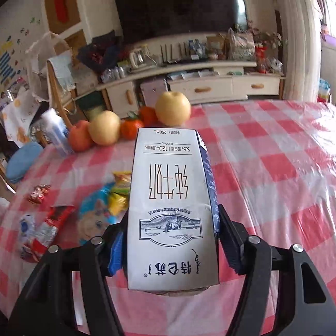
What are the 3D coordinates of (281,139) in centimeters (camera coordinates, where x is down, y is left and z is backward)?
(-5.7, -22.4, -25.3)

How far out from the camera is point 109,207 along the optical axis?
183mm

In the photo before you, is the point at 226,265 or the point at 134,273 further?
the point at 226,265

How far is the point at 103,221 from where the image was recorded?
0.546 ft

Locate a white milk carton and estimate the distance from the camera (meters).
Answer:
(172,207), 0.094 meters

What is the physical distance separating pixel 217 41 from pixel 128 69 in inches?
33.94

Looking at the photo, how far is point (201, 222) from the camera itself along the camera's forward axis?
0.293ft

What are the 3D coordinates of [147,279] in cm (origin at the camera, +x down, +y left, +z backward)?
(6.0, 1.2, -7.0)

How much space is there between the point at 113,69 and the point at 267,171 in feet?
4.559

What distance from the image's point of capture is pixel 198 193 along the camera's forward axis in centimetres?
9.9

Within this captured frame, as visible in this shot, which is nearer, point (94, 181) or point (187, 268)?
point (187, 268)

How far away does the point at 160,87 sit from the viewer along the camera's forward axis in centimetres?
119.0

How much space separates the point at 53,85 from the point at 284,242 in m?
1.544

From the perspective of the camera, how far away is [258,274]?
46 millimetres

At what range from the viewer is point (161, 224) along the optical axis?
88 millimetres

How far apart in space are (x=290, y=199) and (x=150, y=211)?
0.194 m

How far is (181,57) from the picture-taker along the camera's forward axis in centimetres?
125.2

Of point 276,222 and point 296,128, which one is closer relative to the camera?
point 276,222
